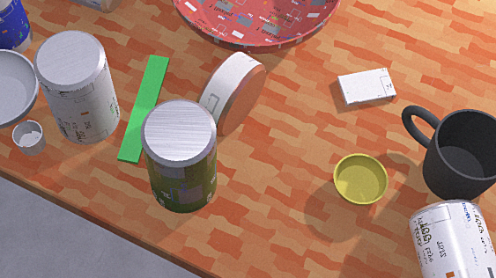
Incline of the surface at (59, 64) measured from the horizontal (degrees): 0 deg
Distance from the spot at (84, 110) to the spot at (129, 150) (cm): 8.1 cm
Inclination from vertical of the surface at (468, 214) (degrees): 71 deg
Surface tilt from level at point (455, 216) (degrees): 4 deg
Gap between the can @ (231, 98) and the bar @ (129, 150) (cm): 5.3 cm
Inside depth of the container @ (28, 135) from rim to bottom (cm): 2.0 cm
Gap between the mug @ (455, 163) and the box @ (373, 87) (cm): 4.1 cm
